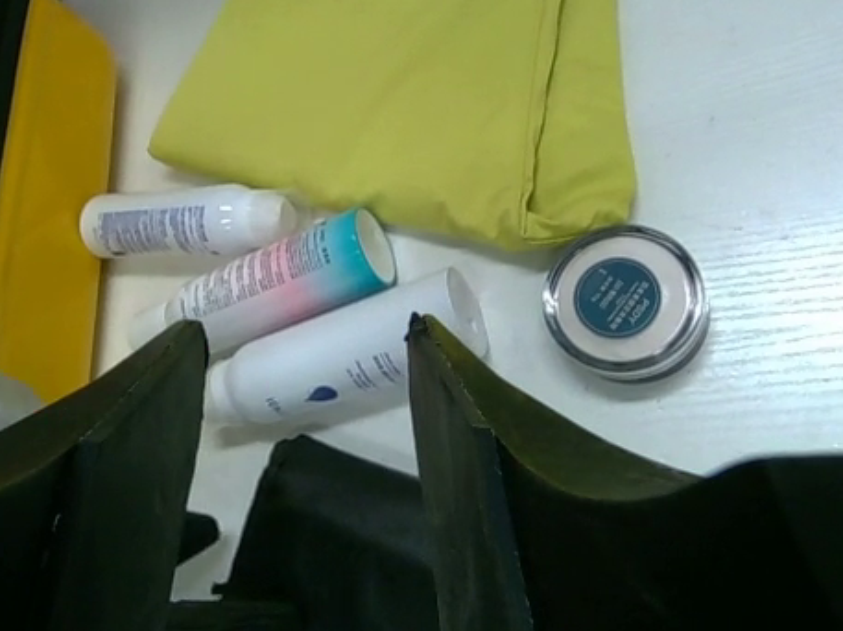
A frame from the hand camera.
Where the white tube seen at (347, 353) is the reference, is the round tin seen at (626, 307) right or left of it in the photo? right
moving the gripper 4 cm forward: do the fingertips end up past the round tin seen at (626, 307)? no
